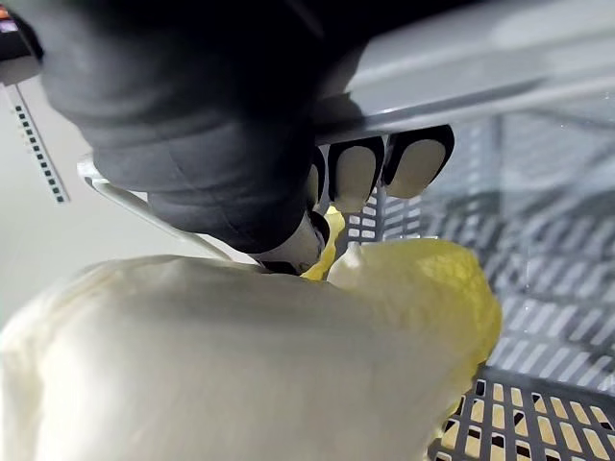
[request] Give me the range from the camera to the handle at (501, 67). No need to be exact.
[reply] around 54 mm
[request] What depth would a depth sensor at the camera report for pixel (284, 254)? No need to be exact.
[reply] around 95 mm
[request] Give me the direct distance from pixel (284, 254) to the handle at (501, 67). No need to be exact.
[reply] around 70 mm
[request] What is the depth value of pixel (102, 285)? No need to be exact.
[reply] around 82 mm
